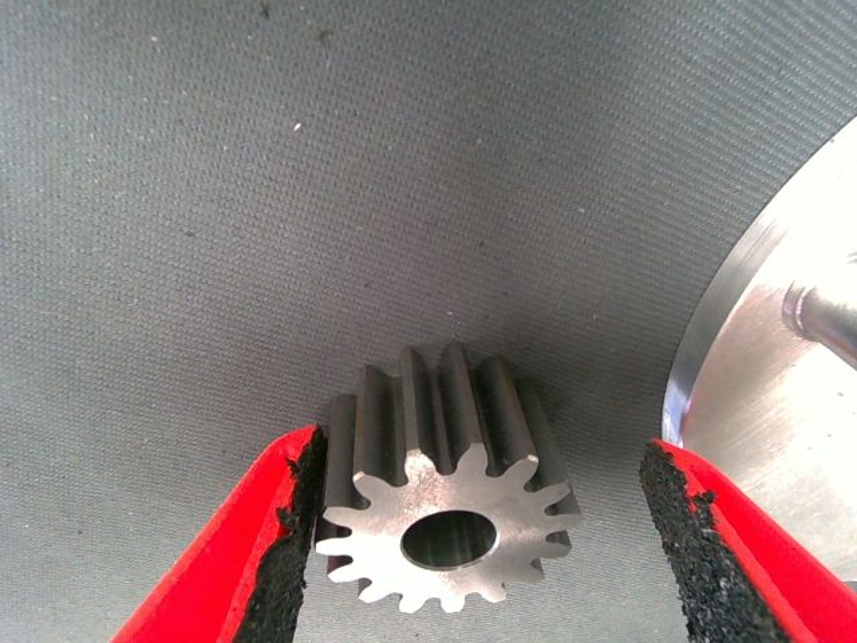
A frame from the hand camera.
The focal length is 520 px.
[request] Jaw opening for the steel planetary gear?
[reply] ~38 mm
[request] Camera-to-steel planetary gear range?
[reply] ~79 mm
